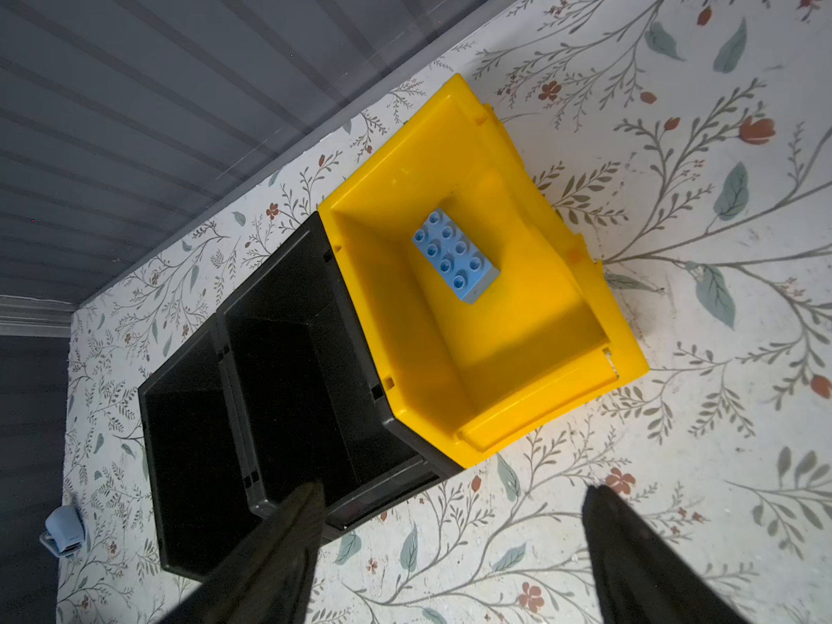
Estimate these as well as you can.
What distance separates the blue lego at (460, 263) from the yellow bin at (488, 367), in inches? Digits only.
2.8

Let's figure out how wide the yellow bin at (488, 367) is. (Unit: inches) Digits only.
4.7

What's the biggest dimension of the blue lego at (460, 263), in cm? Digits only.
6.6

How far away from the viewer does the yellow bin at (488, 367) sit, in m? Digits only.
0.246

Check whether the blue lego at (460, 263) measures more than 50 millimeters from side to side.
no

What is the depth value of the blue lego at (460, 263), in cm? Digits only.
24.5

